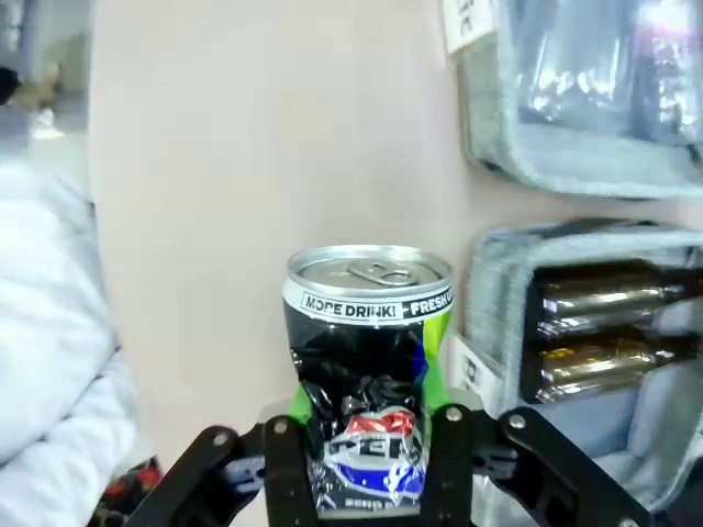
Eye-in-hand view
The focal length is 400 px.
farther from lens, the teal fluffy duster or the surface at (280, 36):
not in this picture
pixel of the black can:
(367, 368)
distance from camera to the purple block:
no purple block in view
